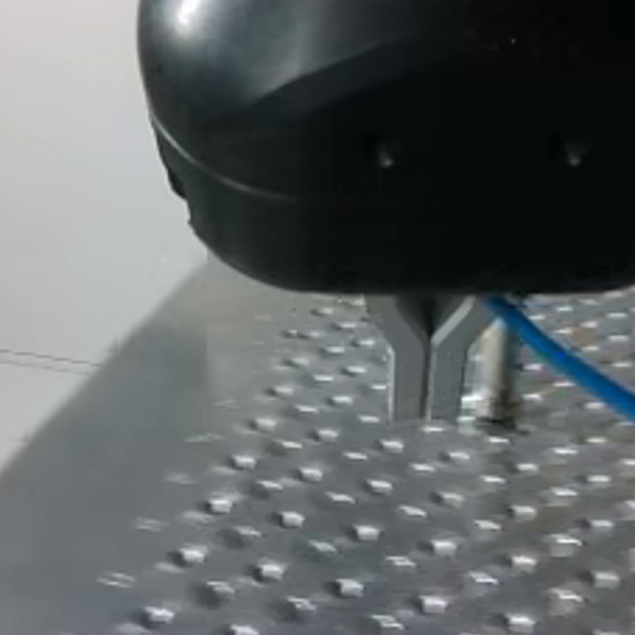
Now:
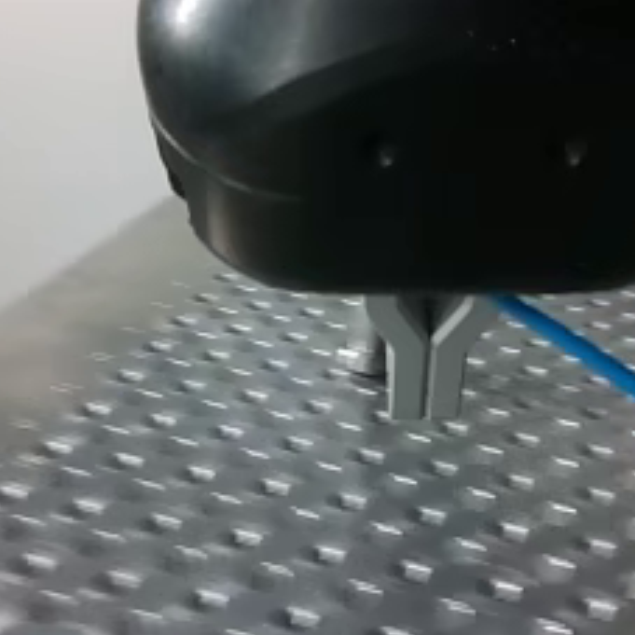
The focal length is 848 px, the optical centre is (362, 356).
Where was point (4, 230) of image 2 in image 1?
[13, 222]
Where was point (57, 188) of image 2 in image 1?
[67, 180]
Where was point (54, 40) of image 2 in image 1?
[65, 31]
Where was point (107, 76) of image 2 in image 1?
[119, 68]
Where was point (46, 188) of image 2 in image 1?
[56, 180]
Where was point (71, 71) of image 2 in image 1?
[82, 63]
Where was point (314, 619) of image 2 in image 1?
out of view
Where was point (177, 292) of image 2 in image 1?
[271, 334]
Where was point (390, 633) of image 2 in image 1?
out of view
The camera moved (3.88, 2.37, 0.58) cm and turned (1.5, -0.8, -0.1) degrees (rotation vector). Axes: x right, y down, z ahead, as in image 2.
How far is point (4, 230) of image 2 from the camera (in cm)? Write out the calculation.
Same point in image 1: (13, 222)
Lens distortion: small
Without the rotation = (13, 222) rotated by (-1.5, 0.8, 0.1) degrees = (28, 245)
Parallax in x = 28 - 4 = 24 px
Pixels from centre = 28 - 362 = -334 px
Depth = (focal length * move right - pixels from centre * move ahead) / parallax = (848 * 3.88 - (-334) * 0.58) / 24 = (3290.24 - (-193.72)) / 24 = 3483.96 / 24 = 145.2 cm
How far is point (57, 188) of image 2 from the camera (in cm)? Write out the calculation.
Same point in image 1: (67, 180)
Lens distortion: small
Without the rotation = (67, 180) rotated by (-1.5, 0.8, 0.1) degrees = (82, 203)
Parallax in x = 82 - 57 = 25 px
Pixels from centre = 82 - 362 = -280 px
Depth = (focal length * move right - pixels from centre * move ahead) / parallax = (848 * 3.88 - (-280) * 0.58) / 25 = (3290.24 - (-162.4)) / 25 = 3452.64 / 25 = 138.1 cm
